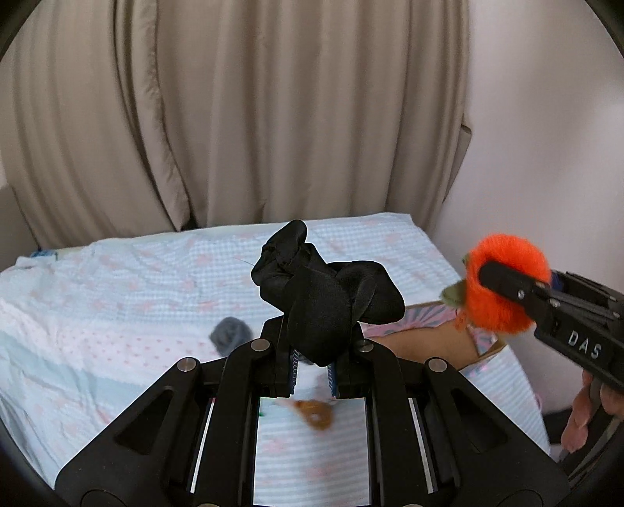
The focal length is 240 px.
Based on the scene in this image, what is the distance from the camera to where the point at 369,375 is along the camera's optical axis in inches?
2.70

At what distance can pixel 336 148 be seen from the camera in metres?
0.751

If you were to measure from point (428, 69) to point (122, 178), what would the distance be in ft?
3.607

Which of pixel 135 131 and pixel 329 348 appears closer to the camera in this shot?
pixel 329 348

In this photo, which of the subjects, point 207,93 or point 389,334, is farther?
point 207,93

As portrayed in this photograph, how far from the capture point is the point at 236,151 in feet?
2.295

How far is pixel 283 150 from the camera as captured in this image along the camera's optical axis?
738mm

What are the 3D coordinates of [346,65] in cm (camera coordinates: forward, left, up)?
(56.6, -10.5, 52.5)

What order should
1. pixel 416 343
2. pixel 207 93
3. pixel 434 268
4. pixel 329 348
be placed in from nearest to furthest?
pixel 329 348 → pixel 416 343 → pixel 207 93 → pixel 434 268

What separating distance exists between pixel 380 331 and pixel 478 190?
60.9 cm

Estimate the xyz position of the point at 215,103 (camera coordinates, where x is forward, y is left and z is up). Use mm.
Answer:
(574, 280, 404)

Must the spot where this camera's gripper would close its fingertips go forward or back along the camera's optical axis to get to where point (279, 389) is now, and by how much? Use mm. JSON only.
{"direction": "back", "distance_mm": 64}

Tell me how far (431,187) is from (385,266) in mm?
430

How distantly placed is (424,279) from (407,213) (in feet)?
1.283

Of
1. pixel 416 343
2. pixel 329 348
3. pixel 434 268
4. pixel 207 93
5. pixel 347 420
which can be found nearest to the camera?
pixel 329 348

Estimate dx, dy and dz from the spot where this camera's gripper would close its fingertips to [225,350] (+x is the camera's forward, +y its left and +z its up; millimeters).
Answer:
(320, 182, -194)

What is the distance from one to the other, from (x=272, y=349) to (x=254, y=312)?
550 millimetres

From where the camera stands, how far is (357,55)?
0.545 meters

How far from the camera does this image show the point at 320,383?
0.440m

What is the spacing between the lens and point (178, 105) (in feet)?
1.954

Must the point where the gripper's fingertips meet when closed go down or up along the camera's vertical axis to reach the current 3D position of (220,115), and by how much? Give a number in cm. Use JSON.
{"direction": "up", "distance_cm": 40.9}

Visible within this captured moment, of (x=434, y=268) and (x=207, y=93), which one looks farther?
(x=434, y=268)

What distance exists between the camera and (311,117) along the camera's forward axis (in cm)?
69.7

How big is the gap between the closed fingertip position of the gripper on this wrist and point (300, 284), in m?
0.045

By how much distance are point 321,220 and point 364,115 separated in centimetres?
39.8

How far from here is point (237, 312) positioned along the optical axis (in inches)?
23.19

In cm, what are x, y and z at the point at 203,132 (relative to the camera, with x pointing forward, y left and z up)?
(66.2, 34.7, 35.3)
